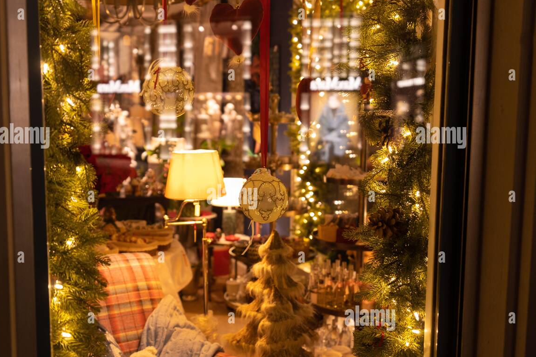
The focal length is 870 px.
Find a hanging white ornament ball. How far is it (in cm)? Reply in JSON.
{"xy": [167, 90], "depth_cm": 162.0}
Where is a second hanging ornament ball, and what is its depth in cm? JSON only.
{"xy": [264, 197], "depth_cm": 151.3}
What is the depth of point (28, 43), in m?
1.25
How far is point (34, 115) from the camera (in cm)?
126.1
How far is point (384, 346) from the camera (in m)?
1.50
